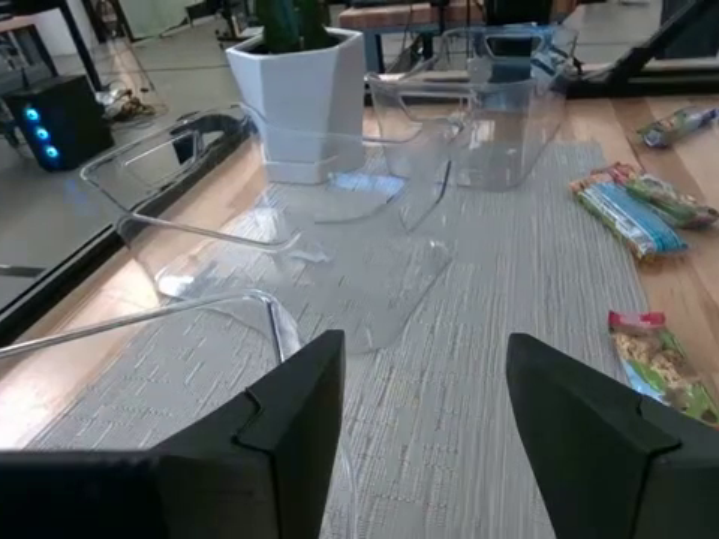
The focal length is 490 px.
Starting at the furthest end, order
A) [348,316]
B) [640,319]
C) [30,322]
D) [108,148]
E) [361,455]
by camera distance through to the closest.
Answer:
[108,148], [30,322], [348,316], [640,319], [361,455]

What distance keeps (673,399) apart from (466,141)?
0.33 meters

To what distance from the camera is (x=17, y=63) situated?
11.106ft

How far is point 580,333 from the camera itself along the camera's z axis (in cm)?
30.8

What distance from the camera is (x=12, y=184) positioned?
319.2 centimetres

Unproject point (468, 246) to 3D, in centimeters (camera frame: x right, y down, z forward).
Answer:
(9.3, -2.0, 40.9)

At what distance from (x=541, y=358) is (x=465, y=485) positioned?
176 mm

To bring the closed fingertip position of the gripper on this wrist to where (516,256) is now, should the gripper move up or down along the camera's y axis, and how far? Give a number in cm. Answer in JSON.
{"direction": "up", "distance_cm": 3.0}

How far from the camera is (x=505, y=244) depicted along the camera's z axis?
1.321 feet

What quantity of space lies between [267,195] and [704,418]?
0.44m

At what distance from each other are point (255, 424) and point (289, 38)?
1.655 feet

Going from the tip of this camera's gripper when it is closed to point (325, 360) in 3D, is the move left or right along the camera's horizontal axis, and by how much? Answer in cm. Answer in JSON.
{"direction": "left", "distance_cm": 2.3}

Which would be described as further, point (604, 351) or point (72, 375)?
point (72, 375)

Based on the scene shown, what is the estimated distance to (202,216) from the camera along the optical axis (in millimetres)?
523

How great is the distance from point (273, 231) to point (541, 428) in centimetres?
41.3

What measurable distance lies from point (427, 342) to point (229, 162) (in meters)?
0.42

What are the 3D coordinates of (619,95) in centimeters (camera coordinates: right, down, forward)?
(36.8, -24.7, 66.1)

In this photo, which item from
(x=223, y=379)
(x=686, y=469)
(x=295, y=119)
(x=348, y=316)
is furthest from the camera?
(x=295, y=119)

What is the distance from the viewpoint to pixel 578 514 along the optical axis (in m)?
0.07

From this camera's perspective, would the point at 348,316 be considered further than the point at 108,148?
No

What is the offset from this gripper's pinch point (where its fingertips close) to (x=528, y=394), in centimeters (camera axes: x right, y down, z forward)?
(1.6, 0.4, -1.7)

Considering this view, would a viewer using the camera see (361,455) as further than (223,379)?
No

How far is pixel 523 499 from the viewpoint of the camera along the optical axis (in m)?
0.23

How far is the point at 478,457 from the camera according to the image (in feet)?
0.81

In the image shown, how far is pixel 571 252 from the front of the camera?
1.252 ft

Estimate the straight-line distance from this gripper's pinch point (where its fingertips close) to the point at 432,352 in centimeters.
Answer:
21.1

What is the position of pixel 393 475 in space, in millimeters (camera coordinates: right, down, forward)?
(18, 106, 248)
